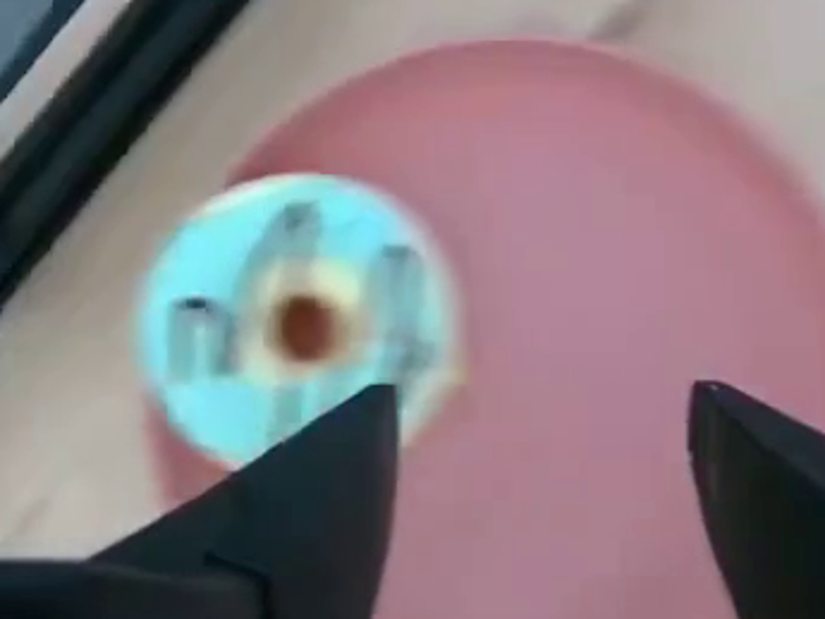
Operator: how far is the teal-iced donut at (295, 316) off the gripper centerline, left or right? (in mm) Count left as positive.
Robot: 59
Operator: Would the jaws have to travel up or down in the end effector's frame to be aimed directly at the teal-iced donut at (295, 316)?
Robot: down
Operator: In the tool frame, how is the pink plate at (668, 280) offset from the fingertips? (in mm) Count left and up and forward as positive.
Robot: [-45, -20, 118]
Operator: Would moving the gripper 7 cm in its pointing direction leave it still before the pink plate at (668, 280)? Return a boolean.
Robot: True
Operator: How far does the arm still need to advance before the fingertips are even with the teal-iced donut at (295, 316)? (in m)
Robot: 0.093
